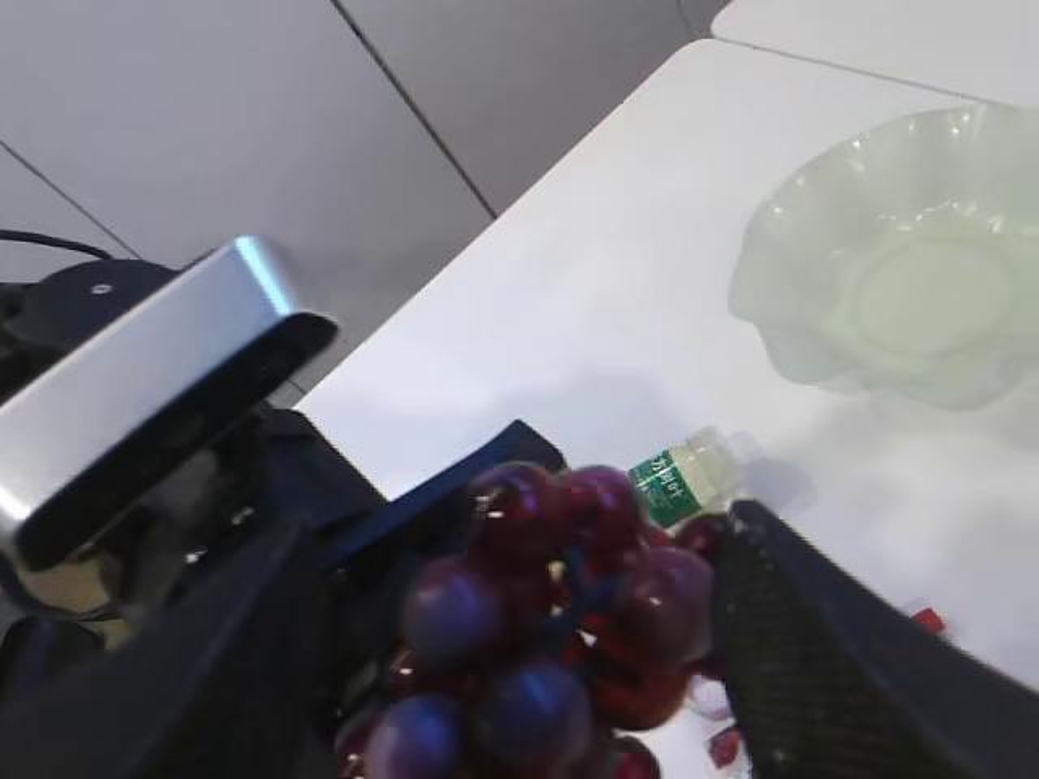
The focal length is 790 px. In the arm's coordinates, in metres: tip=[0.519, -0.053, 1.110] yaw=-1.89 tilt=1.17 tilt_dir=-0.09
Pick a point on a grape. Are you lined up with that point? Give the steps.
Grape: pixel (552, 599)
Where the gripper would land, going straight down: (594, 596)
Offset right in the image ≈ -0.007 m
Offset up in the image ≈ 0.001 m
Image right, in the arm's axes = (cos(yaw), sin(yaw)) = (cos(-1.89), sin(-1.89)) = (-0.314, -0.949)
Image up, in the arm's axes = (-sin(yaw), cos(yaw)) = (0.949, -0.314)
Move = offset right · image right + offset up · image up = -0.007 · (-0.314, -0.949) + 0.001 · (0.949, -0.314) = (0.003, 0.006) m
New position = tip + move = (0.519, -0.053) + (0.003, 0.006) = (0.522, -0.047) m
Distance to move = √(0.003² + 0.006²) = 0.007 m
Lined up (within 0.02 m)? 0.007 < 0.02, so yes
